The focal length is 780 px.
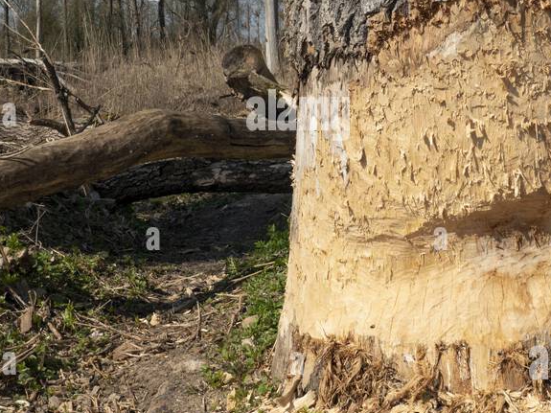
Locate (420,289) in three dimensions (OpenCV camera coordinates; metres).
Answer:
(0.55, 0.32, 3.00)

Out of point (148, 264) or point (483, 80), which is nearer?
point (483, 80)

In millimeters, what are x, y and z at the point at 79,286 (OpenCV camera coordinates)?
(-1195, 486, 4860)

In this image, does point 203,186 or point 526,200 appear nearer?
point 526,200

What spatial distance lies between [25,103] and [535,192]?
8136mm

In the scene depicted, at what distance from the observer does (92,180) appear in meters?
5.18

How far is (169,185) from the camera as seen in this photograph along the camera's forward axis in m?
6.58

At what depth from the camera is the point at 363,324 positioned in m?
3.08

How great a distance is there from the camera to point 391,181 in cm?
294

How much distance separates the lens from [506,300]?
288cm

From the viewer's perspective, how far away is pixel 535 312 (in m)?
2.85

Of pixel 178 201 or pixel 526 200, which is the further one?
pixel 178 201

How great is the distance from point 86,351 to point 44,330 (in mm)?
299

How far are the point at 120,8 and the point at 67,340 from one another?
75.7ft

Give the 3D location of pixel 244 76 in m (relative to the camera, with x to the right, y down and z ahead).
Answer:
(-0.24, -1.02, 6.12)

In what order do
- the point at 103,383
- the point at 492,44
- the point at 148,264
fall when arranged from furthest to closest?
1. the point at 148,264
2. the point at 103,383
3. the point at 492,44

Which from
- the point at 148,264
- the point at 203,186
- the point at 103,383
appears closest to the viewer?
the point at 103,383

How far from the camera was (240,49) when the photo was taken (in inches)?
237

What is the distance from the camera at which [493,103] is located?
2.75 metres

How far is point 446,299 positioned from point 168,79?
9.95 meters

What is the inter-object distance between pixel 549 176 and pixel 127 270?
320 centimetres

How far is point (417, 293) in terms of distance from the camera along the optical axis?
300cm

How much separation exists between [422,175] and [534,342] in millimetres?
719
